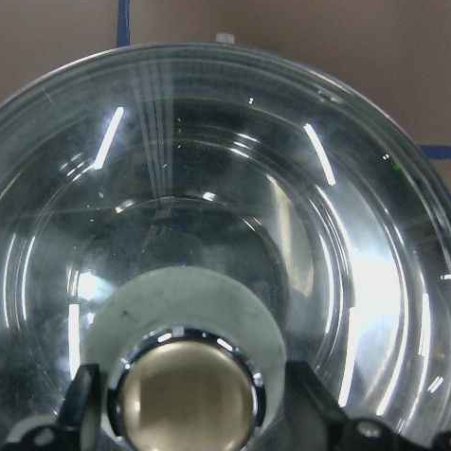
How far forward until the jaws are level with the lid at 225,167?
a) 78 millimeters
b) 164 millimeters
a)
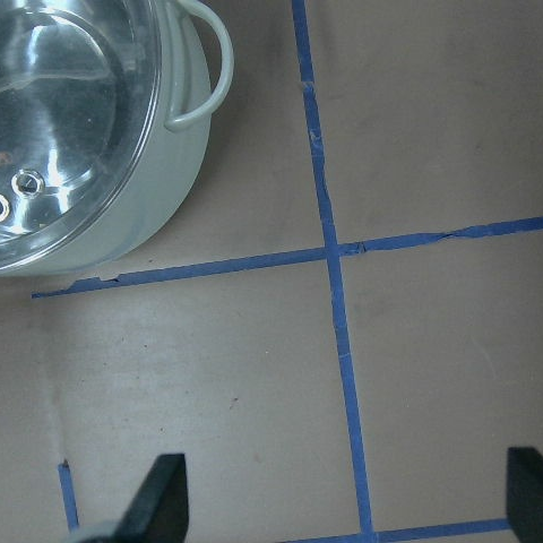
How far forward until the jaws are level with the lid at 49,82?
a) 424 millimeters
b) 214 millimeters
b)
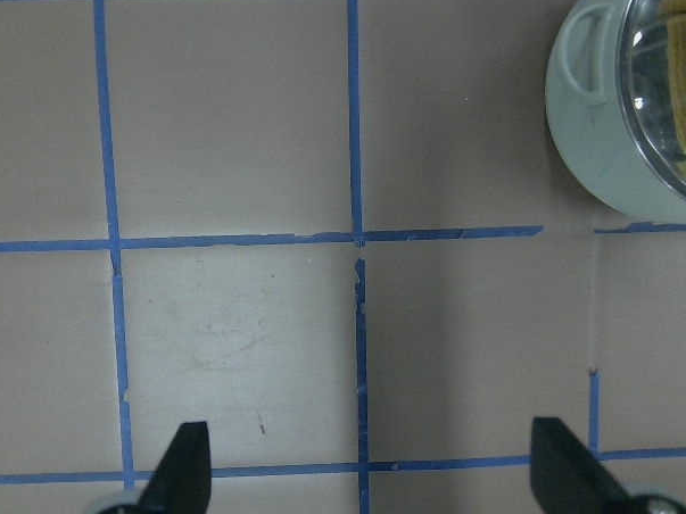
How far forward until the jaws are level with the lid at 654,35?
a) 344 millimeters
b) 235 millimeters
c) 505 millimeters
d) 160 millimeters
b)
